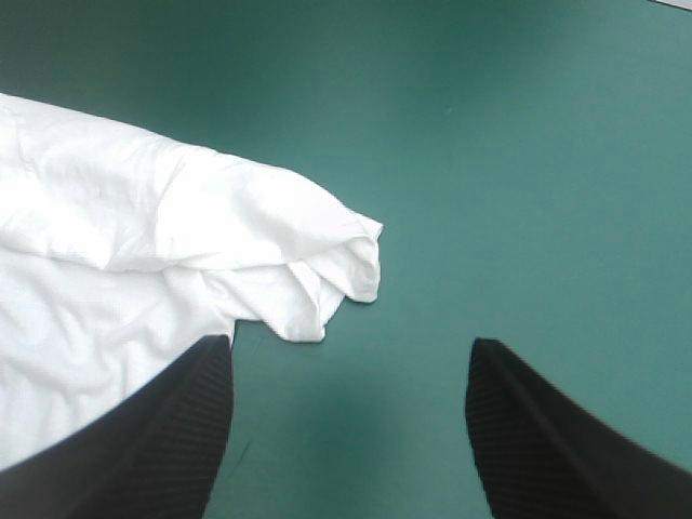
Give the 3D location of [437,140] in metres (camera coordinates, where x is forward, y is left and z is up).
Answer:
(0.382, -0.066, 0.068)

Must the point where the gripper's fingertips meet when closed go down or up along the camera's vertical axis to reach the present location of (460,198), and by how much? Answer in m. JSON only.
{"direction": "up", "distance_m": 0.057}

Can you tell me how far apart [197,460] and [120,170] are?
305 mm

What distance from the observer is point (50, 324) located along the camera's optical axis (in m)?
0.335

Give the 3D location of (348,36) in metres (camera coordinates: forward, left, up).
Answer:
(0.404, -0.003, 0.150)

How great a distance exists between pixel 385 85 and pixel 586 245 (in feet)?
0.590

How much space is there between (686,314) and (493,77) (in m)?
0.208

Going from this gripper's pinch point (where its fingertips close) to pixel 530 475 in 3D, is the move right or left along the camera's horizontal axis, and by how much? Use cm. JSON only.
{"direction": "right", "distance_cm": 2.9}

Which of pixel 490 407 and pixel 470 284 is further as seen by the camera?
pixel 470 284

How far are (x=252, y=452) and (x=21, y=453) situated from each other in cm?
13.5

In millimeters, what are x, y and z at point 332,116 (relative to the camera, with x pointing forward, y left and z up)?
(385, 9, 85)

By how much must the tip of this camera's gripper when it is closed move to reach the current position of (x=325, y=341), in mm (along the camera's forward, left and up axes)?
(220, 14, -36)

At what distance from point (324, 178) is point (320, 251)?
55 mm

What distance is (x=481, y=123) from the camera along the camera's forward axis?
1.268 ft

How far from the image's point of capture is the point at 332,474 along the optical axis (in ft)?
1.055

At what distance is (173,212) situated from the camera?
0.352m

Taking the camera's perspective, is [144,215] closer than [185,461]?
No

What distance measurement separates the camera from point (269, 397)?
332mm

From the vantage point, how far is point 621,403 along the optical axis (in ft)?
1.106

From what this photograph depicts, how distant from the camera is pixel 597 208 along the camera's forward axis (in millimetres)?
371

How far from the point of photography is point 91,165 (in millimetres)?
364

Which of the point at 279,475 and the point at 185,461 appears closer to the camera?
the point at 185,461

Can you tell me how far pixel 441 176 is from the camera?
1.228ft

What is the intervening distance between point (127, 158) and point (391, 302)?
203mm

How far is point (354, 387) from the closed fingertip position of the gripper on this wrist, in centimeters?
22.2
